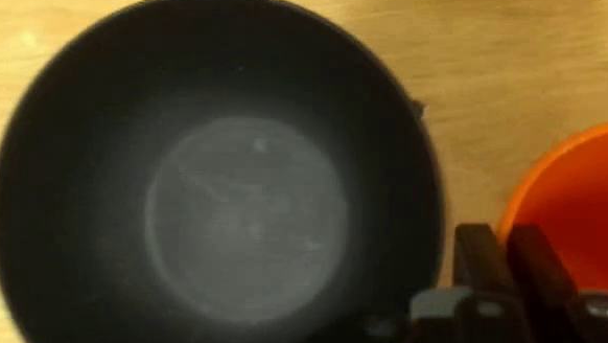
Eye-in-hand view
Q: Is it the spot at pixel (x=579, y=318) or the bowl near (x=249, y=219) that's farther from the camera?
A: bowl near (x=249, y=219)
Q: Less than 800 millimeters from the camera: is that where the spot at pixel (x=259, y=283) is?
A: Yes.
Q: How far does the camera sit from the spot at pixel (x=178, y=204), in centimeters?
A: 35.5
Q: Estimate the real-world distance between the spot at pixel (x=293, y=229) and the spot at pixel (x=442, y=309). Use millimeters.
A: 216
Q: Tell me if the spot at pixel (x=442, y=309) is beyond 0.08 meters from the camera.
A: Yes.
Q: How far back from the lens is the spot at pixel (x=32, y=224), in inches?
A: 12.4
